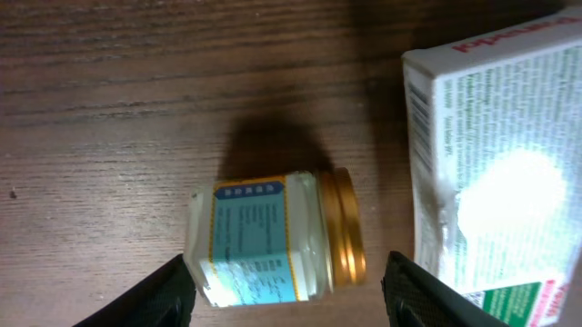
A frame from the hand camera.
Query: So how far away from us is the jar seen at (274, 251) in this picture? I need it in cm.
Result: 7.9
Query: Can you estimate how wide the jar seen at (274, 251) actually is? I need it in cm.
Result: 5.0
